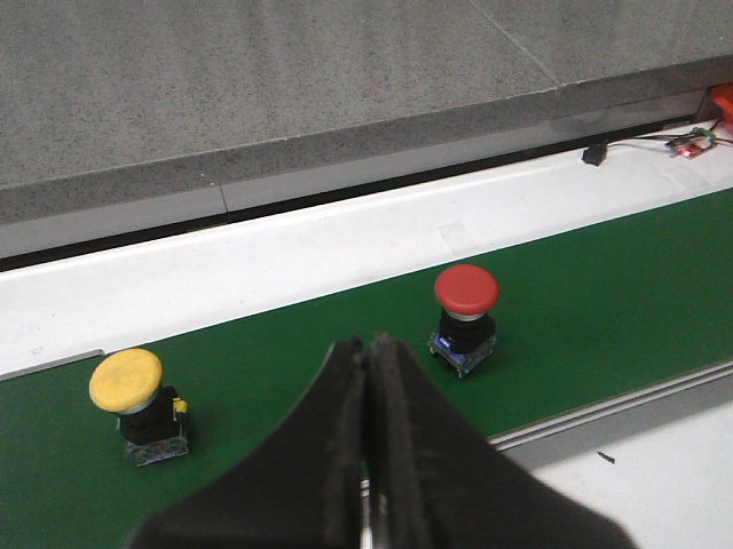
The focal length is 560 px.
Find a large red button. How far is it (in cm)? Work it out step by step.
Location: (466, 288)
Edges: (435, 289), (498, 289)
Apparent span = 498 − 435 = 63 px
Real span ≈ 3.8 cm
Distance = focal length × real span / apparent span = 560 × 3.8 / 63 = 33.8 cm
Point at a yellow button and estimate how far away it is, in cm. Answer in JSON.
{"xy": [126, 380], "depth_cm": 30.7}
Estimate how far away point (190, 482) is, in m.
0.34
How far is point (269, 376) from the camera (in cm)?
38.8
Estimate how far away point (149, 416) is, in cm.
32.0
